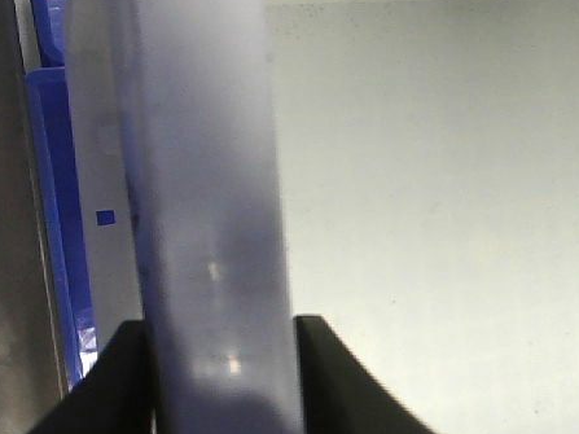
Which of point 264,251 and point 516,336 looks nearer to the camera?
point 264,251

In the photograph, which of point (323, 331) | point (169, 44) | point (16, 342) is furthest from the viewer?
point (16, 342)

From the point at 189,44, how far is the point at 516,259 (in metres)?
0.293

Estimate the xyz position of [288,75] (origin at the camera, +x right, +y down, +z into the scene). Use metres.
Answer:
(-0.001, -0.068, 0.305)

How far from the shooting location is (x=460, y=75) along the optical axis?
334mm

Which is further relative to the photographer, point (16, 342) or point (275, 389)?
point (16, 342)

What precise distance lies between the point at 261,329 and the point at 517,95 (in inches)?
11.68

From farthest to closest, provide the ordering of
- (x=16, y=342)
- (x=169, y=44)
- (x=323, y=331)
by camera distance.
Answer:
(x=16, y=342) > (x=323, y=331) > (x=169, y=44)

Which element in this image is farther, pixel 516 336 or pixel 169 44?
pixel 516 336

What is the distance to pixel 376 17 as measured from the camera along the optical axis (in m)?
0.318

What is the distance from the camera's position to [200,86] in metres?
0.082

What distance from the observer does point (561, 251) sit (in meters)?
0.350

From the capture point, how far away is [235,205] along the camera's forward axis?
8.4 centimetres

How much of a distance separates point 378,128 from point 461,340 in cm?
11.3

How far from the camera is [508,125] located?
0.342 metres

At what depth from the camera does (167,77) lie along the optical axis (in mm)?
81

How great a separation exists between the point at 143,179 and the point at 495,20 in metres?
0.301

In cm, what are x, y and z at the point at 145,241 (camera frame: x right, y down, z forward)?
(-1.9, 0.3, 8.4)

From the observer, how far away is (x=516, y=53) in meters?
0.344

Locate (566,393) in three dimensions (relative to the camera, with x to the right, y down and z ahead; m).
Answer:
(0.141, 0.090, 0.347)

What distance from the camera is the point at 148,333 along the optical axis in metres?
0.090
